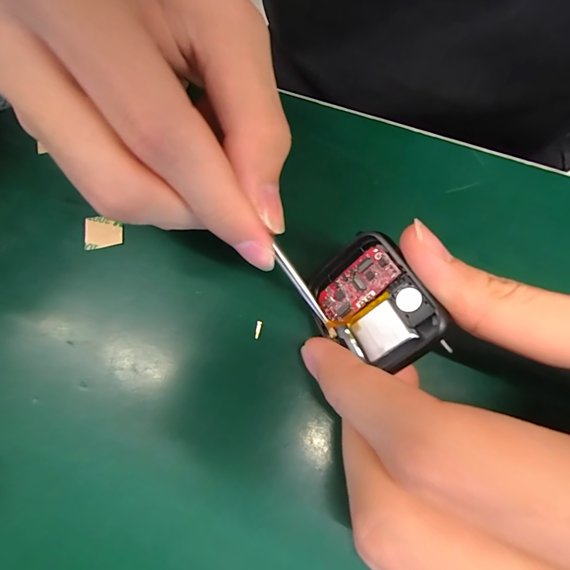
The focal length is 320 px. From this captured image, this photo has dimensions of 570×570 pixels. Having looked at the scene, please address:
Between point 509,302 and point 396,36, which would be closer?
point 509,302

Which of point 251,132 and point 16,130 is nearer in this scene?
point 251,132

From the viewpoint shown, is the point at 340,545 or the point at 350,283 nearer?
the point at 350,283

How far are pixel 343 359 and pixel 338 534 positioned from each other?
0.399 feet

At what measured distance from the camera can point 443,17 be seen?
213 millimetres

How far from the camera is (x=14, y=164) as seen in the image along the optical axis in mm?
167

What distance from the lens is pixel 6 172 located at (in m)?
0.165

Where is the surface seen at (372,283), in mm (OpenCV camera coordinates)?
(29, 0, 106)

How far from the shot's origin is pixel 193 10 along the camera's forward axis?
0.309ft

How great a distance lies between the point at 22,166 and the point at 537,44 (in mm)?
300

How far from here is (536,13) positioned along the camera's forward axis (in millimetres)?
182

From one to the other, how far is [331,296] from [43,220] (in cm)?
18.1

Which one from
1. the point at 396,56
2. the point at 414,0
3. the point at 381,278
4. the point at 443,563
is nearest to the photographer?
the point at 443,563

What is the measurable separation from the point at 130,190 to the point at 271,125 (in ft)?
0.149

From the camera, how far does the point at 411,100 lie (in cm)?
24.6

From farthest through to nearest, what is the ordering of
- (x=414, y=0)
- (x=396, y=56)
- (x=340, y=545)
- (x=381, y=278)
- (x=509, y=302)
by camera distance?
(x=396, y=56) > (x=414, y=0) > (x=340, y=545) > (x=381, y=278) > (x=509, y=302)

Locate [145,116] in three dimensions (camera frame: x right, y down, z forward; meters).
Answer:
(-0.033, -0.041, 0.078)

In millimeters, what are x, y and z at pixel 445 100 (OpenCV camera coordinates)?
(119, -137, 233)

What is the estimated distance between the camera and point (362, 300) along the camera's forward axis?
10.8 cm

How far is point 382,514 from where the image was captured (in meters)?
0.068

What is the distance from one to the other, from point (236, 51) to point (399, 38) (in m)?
0.200

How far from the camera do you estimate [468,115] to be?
0.741ft

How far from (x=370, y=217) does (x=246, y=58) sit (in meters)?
0.077
